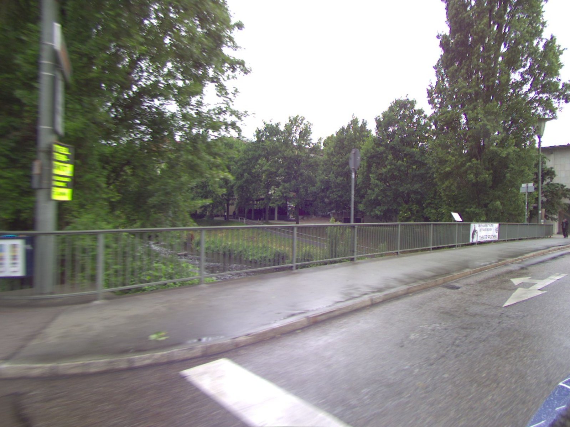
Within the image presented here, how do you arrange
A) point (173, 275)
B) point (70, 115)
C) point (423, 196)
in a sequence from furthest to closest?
1. point (423, 196)
2. point (173, 275)
3. point (70, 115)

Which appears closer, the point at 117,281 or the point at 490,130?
the point at 117,281

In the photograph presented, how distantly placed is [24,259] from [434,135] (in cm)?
3766

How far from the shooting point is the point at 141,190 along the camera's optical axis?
831 cm

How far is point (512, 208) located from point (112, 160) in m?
27.6

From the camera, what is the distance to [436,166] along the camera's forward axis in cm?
2984

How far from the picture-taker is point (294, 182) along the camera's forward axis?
4420 cm

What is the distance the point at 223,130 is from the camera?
9506 mm

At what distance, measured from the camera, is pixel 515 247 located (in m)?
14.9

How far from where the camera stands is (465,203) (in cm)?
3001

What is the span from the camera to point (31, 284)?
8439 mm

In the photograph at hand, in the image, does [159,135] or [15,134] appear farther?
[159,135]

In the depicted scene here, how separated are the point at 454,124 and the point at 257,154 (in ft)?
91.7

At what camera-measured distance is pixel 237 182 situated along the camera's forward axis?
163 ft

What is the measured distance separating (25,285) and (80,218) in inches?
132

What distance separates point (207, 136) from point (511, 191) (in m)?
28.1

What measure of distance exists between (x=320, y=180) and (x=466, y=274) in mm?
31631

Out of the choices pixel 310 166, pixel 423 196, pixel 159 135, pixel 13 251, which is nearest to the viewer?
pixel 13 251

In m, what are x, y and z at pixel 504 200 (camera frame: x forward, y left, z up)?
(30.02, -18.70, 1.08)

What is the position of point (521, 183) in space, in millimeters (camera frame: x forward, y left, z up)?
(25699, -17287, 2087)

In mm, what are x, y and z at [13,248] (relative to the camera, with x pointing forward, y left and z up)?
(4672, 3569, -445)

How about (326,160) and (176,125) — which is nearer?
(176,125)

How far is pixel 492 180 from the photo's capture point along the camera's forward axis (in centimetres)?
2681
